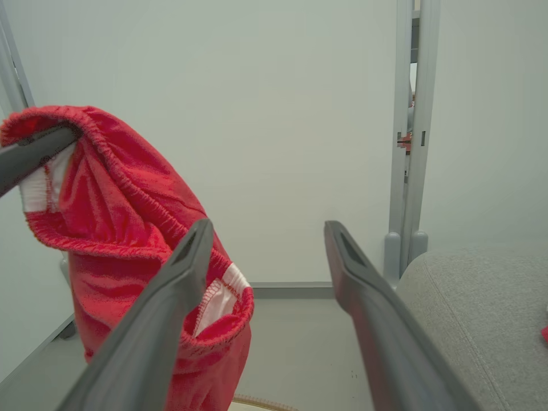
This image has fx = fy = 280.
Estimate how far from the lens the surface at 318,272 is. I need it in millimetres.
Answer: 804 mm
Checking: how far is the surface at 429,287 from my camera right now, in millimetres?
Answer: 411 mm
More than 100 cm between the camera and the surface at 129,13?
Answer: No
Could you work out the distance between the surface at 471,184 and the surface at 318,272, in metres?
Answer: 0.434 m
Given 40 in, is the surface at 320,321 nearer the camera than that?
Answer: Yes
